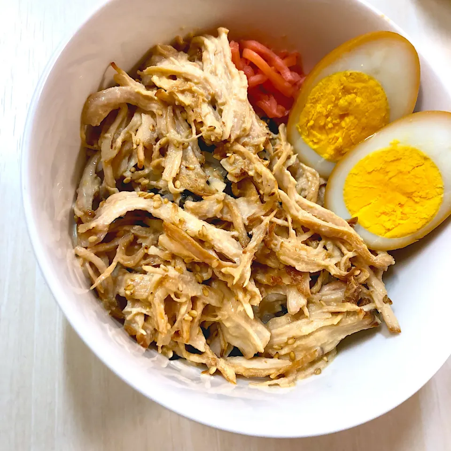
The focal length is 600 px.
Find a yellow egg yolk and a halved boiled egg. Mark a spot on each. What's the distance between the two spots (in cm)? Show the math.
Yellow egg yolk: at (394, 191), depth ≈ 20.3 cm
Halved boiled egg: at (353, 97), depth ≈ 20.7 cm
Difference across the image ≈ 3.5 cm
Depth difference = 20.7 - 20.3 = 0.4 cm
Straight-line distance = sqrt(difference across the image^2 + depth difference^2) = sqrt(3.5^2 + 0.4^2) = 3.5 cm
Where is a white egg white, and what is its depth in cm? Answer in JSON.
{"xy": [367, 61], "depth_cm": 20.2}
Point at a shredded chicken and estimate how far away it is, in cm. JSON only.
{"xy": [217, 225], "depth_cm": 19.3}
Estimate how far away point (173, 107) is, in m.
0.195
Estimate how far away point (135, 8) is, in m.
0.185
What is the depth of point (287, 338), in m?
0.192
